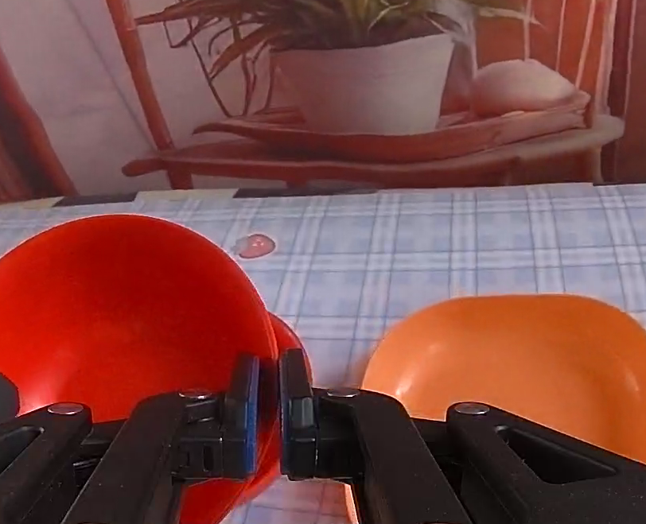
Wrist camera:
- The surface at <538, 386> and the surface at <324, 330>: which of them is farther from the lens?
= surface at <324, 330>
- What's the 3D distance the surface at <198, 264> to the surface at <324, 330> (centimeters)? Number only.
= 18.1
- Quick check: how far is the surface at <202, 50> from the surface at <538, 386> (centimeters)? Number only.
= 35.5
